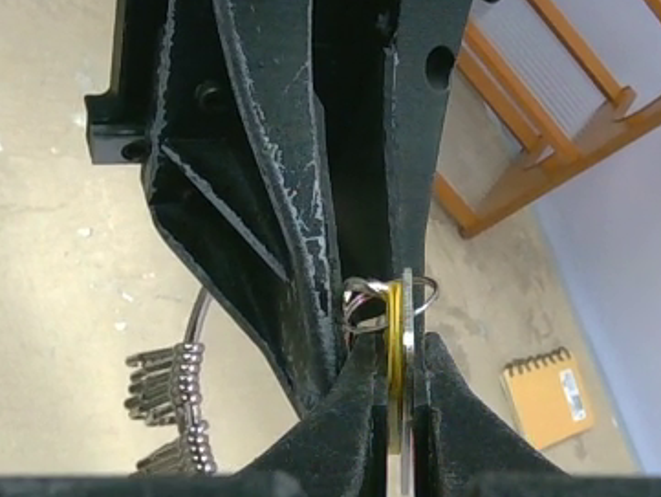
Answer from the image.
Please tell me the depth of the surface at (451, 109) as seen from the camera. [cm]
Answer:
~78.4 centimetres
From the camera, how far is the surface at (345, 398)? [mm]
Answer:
~103 millimetres
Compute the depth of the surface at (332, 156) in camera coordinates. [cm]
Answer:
~17.0 centimetres
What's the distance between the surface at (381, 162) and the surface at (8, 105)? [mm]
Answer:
~452 millimetres
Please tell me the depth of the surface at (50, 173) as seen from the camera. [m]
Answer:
~0.528 metres
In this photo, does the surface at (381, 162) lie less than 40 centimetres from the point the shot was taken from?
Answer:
yes
